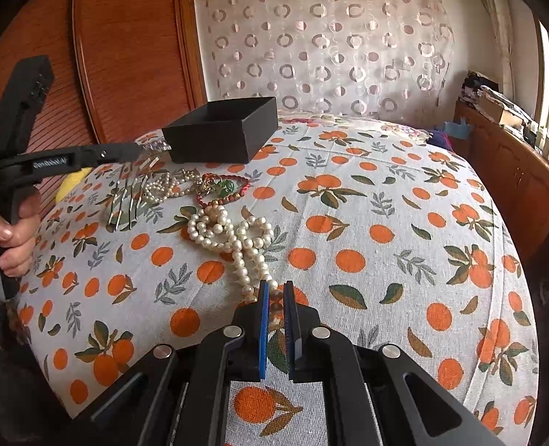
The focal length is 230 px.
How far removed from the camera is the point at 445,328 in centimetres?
10.1

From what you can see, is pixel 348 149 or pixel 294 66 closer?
pixel 348 149

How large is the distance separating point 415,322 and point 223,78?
8.125 ft

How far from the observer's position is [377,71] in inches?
58.79

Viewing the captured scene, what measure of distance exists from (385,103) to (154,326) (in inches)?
86.89

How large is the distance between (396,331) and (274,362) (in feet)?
0.241

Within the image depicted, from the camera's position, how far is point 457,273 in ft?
0.421

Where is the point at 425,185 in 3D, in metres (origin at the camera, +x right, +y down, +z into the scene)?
(0.170, -0.044, 0.213)

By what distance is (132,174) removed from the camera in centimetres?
29.9

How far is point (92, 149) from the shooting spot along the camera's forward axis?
12.8 cm

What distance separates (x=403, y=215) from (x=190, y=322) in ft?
0.626

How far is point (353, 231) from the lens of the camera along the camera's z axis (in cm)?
17.1

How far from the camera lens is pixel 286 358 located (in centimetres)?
10.6

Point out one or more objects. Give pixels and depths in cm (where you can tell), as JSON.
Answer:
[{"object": "green bead", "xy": [222, 190], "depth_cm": 22.4}, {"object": "long pearl necklace", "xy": [230, 234]}, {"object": "small pearl bracelet", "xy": [164, 186]}, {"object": "open black box", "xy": [222, 132], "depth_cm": 24.4}]

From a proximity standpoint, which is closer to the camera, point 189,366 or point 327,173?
point 189,366

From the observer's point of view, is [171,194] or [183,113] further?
[183,113]

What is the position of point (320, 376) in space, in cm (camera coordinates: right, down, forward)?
(1.6, 5.3, 6.5)

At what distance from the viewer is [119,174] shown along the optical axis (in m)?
0.305
